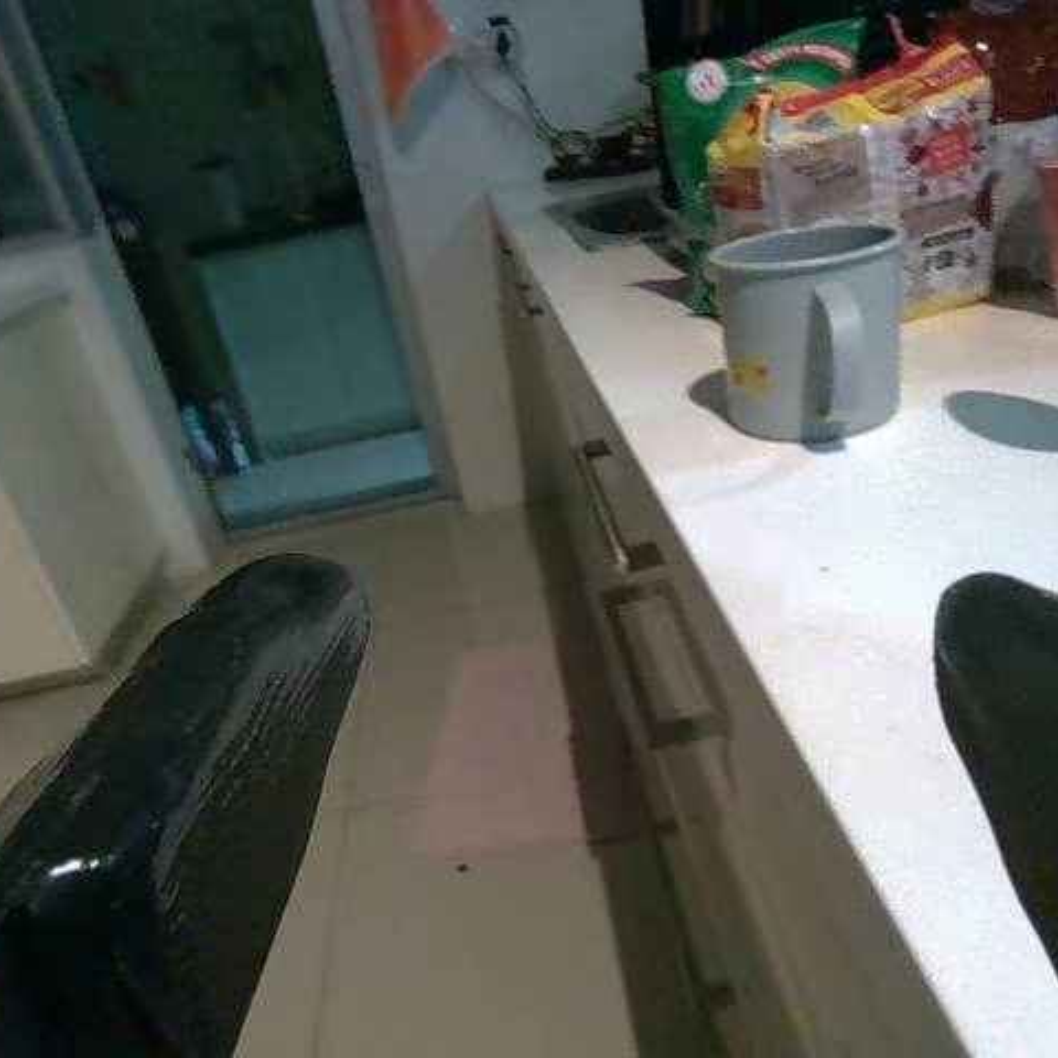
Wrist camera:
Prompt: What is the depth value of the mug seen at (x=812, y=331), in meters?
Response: 0.368 meters

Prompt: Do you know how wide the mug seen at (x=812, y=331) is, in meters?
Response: 0.074 meters

